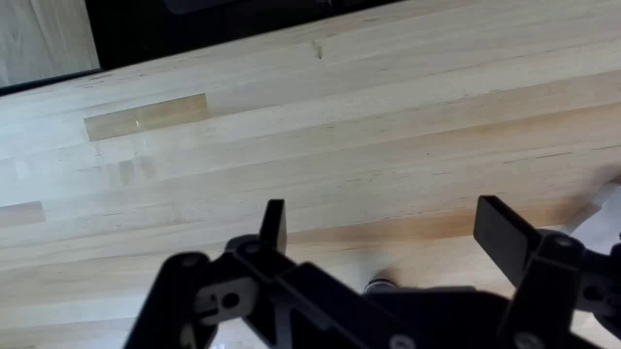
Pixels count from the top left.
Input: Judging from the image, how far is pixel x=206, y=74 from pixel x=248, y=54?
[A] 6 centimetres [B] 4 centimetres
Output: A
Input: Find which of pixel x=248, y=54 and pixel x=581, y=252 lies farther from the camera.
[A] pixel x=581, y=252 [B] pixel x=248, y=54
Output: B
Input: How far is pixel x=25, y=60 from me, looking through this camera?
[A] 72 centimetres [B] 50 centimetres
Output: B
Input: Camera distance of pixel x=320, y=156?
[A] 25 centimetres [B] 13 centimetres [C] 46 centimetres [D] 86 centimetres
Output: C
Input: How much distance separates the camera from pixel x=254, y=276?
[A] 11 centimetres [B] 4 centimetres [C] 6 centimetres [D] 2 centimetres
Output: A
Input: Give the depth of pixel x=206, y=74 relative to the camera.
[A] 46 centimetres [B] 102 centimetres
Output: A
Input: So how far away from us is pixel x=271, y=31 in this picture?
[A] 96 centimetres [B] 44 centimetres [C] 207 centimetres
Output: B
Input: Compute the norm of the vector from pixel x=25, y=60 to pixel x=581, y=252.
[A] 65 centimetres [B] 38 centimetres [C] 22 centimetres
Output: A
